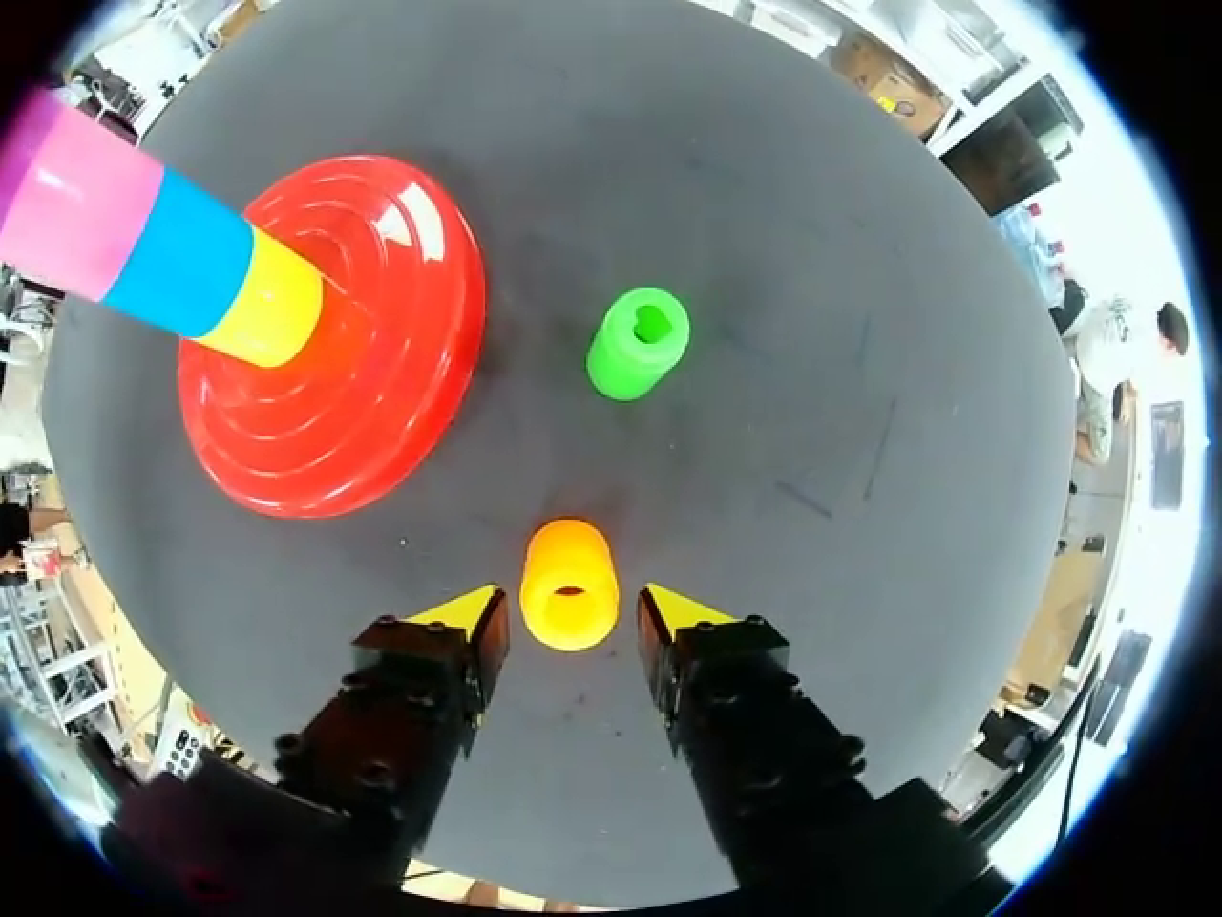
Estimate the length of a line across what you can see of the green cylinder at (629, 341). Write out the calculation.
Physical size ≈ 2.3 cm
Edges: (600, 326), (675, 364)
Apparent size = √((675 - 600)² + (364 - 326)²) = 84 px
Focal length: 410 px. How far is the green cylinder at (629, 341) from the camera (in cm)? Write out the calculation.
Depth = focal length · physical size / apparent size = 410 · 2.3 / 84 = 11.2 cm
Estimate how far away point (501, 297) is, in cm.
15.6
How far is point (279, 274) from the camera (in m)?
0.10
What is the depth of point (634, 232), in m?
0.16
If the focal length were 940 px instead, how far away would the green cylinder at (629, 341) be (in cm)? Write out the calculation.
Depth = focal length · physical size / apparent size = 940 · 2.3 / 84 = 25.7 cm
